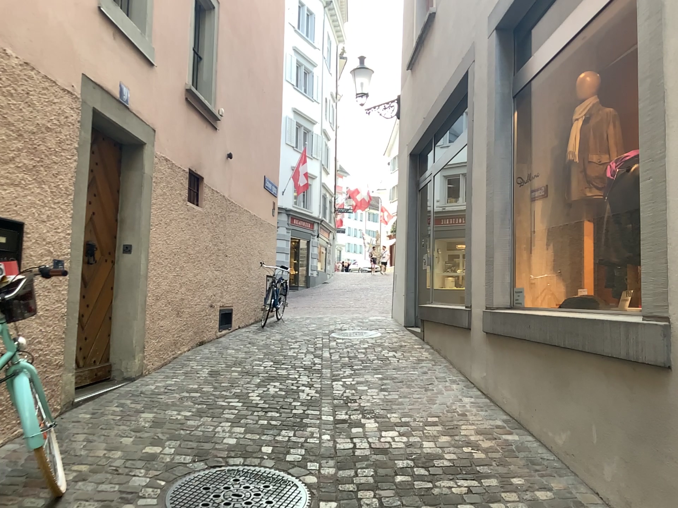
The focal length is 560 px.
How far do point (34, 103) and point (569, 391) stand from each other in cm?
354

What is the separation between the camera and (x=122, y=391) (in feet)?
14.6

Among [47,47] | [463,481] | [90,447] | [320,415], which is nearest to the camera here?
[463,481]

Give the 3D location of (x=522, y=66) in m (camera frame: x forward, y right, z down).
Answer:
(4.57, 1.52, -1.52)

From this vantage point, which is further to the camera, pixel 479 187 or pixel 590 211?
pixel 479 187

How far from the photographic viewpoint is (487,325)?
14.8ft

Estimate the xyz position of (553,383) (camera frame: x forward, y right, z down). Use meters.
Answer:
(3.30, 1.29, 0.76)

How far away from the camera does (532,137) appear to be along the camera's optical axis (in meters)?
4.61

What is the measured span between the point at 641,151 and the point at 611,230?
135 centimetres

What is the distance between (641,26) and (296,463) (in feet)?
9.13

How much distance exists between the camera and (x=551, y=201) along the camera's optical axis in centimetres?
461

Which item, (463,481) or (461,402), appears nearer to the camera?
(463,481)

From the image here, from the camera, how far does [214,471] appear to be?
2.99 m

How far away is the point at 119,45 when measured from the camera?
4785 millimetres

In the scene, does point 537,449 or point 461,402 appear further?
point 461,402

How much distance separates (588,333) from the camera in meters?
2.85

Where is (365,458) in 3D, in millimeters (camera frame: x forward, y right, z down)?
(3271, 185, 1179)

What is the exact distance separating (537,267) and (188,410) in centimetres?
291

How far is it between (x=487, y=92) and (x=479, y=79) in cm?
18

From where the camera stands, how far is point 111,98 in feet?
15.0

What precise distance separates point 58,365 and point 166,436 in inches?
37.3

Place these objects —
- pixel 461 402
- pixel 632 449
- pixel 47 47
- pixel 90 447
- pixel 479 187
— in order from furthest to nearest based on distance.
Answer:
pixel 479 187 > pixel 461 402 > pixel 47 47 > pixel 90 447 > pixel 632 449

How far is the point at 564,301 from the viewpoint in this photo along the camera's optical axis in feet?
14.2
